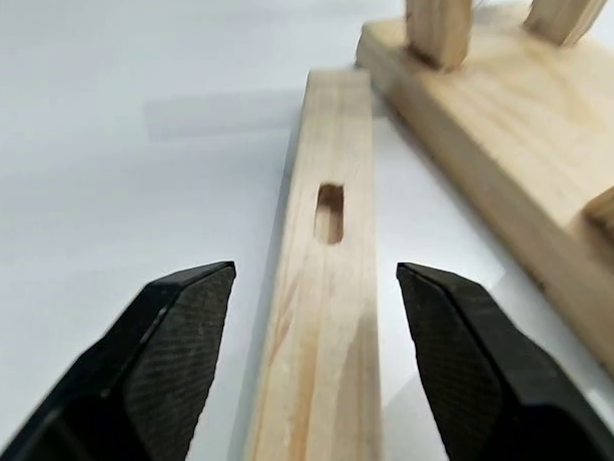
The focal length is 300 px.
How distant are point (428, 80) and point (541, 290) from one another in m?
0.13

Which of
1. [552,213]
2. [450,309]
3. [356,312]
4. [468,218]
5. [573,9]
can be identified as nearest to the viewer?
[450,309]

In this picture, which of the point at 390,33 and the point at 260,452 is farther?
the point at 390,33

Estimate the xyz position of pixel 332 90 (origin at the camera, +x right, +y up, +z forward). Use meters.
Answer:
(0.015, 0.084, 0.188)

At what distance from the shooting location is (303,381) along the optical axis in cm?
8.5

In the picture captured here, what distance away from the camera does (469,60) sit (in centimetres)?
20.3

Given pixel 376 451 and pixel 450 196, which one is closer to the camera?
pixel 376 451

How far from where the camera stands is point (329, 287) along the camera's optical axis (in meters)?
0.10

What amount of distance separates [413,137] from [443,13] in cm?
6.4

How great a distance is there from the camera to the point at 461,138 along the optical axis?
16.3cm

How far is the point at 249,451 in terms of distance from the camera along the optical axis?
0.08 metres

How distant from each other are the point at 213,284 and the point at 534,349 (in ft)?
0.24

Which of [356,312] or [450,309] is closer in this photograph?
[450,309]

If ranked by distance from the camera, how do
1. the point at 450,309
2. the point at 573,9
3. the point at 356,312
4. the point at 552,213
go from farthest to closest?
the point at 573,9
the point at 552,213
the point at 356,312
the point at 450,309

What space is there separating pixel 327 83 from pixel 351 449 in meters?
0.19

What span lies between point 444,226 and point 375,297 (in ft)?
0.23

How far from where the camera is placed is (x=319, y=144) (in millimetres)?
154

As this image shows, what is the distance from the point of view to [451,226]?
14.9 centimetres

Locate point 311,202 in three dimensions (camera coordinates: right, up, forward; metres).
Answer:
(0.002, 0.011, 0.129)

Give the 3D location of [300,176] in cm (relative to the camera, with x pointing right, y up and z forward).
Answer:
(-0.3, 2.4, 13.9)

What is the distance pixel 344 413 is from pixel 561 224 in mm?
113

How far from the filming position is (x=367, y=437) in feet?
0.25

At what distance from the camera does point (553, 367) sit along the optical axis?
50 mm
